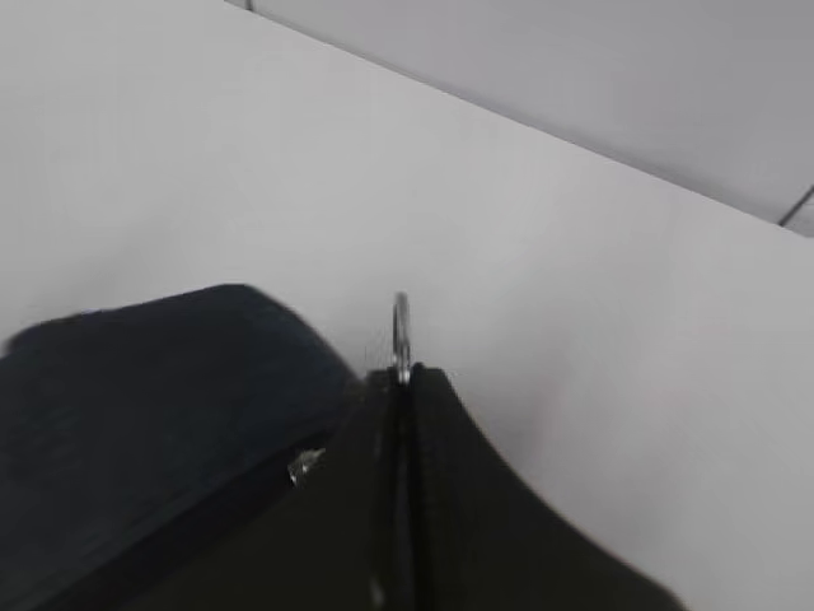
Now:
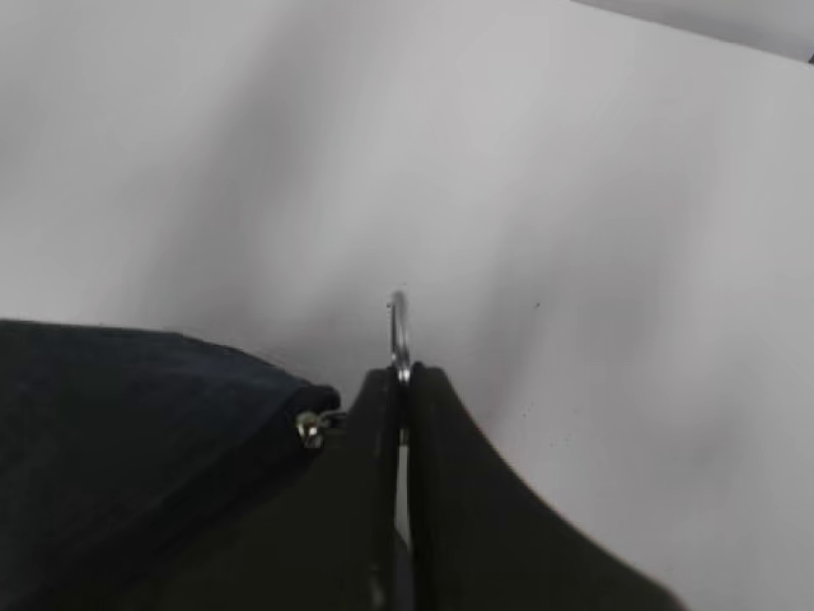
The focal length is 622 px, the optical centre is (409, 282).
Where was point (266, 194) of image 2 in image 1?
[343, 281]
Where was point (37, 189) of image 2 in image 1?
[153, 254]
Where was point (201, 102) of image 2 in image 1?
[296, 204]
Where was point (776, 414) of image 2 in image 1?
[737, 502]
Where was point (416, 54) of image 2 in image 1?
[469, 191]
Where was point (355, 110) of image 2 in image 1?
[419, 226]
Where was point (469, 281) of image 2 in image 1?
[501, 370]
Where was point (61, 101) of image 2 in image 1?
[181, 188]
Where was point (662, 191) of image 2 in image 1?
[653, 319]
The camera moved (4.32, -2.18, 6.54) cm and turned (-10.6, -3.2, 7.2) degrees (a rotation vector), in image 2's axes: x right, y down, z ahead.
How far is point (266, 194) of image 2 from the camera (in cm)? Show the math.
Same point in image 1: (343, 281)
Lens distortion: small
Corrected for the turn = (343, 281) rotated by (10.6, 3.2, -7.2) degrees = (370, 171)
Parallax in x = 370 - 266 = 104 px
Pixels from centre = 370 - 409 = -39 px
Depth = (focal length * move right - pixels from centre * move ahead) / parallax = (622 * 4.32 - (-39) * 6.54) / 104 = (2687.04 - (-255.06)) / 104 = 2942.1 / 104 = 28.3 cm
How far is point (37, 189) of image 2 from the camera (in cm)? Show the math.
Same point in image 1: (153, 254)
Lens distortion: small
Corrected for the turn = (153, 254) rotated by (10.6, 3.2, -7.2) degrees = (179, 169)
Parallax in x = 179 - 37 = 142 px
Pixels from centre = 179 - 409 = -230 px
Depth = (focal length * move right - pixels from centre * move ahead) / parallax = (622 * 4.32 - (-230) * 6.54) / 142 = (2687.04 - (-1504.2)) / 142 = 4191.24 / 142 = 29.5 cm
